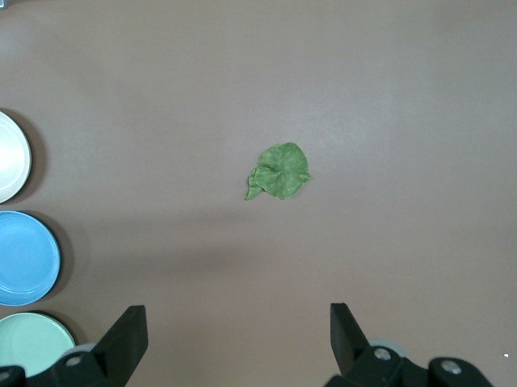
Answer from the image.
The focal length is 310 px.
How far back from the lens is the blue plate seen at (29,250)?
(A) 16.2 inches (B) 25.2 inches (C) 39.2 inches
(B) 25.2 inches
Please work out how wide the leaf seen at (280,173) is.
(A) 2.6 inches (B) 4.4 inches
(B) 4.4 inches
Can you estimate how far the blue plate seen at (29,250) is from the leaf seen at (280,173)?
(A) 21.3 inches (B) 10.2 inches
(A) 21.3 inches
